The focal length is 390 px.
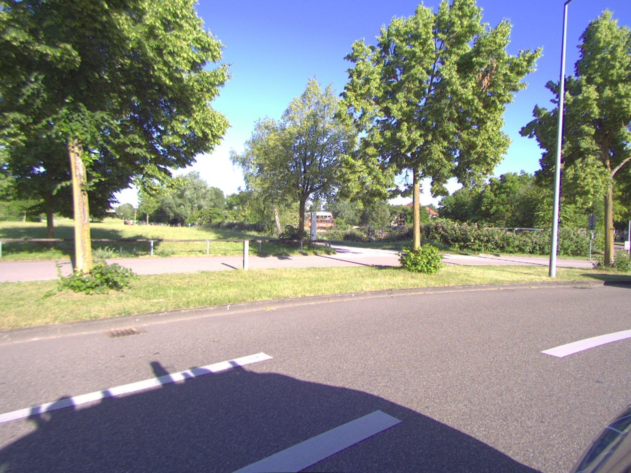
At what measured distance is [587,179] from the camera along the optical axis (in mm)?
14694

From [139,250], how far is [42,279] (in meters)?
5.40

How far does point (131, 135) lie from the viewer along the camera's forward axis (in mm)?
8785

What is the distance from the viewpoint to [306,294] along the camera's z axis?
829 centimetres

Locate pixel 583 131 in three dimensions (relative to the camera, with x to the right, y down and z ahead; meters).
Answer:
(11.05, -4.18, 16.50)

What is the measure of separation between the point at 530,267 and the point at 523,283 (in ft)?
17.5

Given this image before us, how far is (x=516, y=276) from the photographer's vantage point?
506 inches

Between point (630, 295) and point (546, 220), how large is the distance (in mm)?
23463

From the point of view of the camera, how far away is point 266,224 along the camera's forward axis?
47.2 m

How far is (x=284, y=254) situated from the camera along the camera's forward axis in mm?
17582

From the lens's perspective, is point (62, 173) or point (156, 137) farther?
point (62, 173)

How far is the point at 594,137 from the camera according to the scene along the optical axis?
16.0m

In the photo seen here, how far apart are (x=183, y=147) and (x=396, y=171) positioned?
265 inches

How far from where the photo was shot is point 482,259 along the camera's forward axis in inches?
758

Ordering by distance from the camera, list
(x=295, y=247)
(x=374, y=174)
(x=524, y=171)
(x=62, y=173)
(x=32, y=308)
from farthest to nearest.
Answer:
(x=524, y=171) → (x=295, y=247) → (x=62, y=173) → (x=374, y=174) → (x=32, y=308)

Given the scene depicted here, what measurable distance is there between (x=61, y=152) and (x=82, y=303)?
316 inches

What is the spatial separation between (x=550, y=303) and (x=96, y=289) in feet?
31.0

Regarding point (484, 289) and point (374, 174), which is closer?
point (484, 289)

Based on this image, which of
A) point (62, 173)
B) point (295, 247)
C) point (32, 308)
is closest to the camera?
point (32, 308)

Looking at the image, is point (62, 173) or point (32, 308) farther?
point (62, 173)

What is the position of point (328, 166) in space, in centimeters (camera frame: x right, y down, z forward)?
(59, -315, 1842)

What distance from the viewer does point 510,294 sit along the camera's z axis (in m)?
9.72

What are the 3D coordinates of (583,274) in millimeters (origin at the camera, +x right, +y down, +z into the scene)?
(10006, 1347, 14954)
